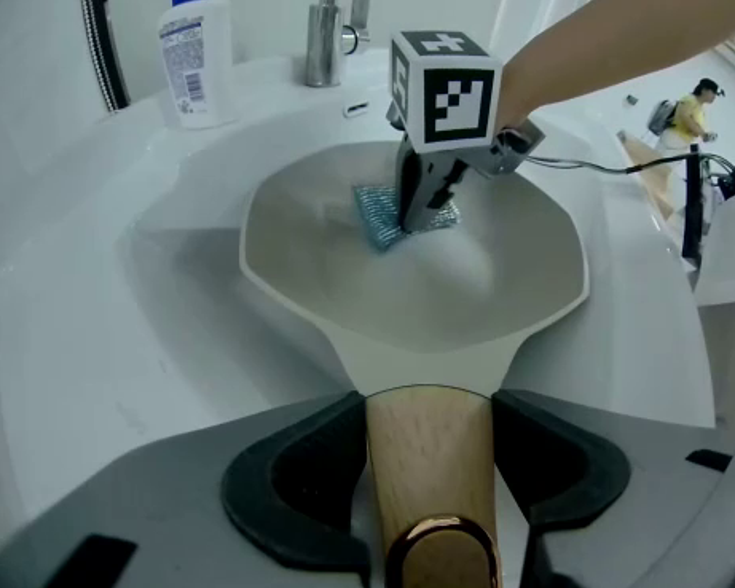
For this image, determine the depth of the surface at column 238, row 104. Write numbers in words. Answer: Twenty-two centimetres
Give me the difference in range between the surface at column 357, row 128 and the surface at column 437, row 279, the first being farther. Write numbers in words. Answer: Four centimetres
What's the distance from my viewpoint to the scrubber at column 386, row 212? Write numbers in words. Answer: Twenty-eight centimetres
Based on this photo, what's the distance between the surface at column 238, row 104 and the scrubber at column 386, row 212? Write numbers in words. Answer: Twenty-two centimetres
